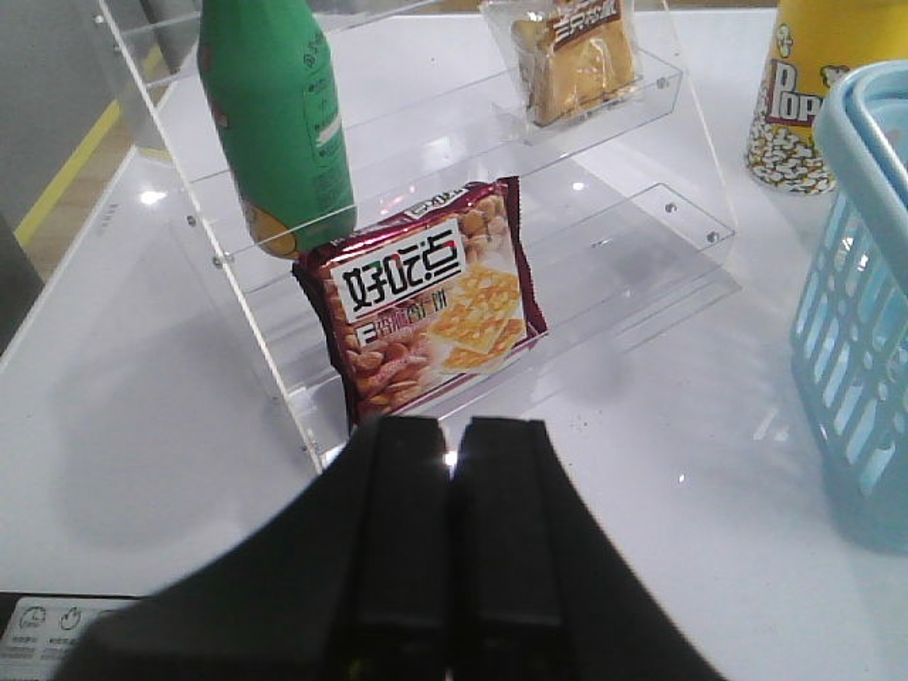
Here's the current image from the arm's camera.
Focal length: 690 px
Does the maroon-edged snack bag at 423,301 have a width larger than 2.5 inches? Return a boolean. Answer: True
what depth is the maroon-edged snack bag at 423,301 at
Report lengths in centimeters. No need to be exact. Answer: ~41 centimeters.
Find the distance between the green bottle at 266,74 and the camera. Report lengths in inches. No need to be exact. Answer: ~13 inches.
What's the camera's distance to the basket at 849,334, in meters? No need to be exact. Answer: ~0.38 meters.
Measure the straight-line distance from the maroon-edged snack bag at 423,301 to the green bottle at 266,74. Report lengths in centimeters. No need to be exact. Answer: ~15 centimeters.
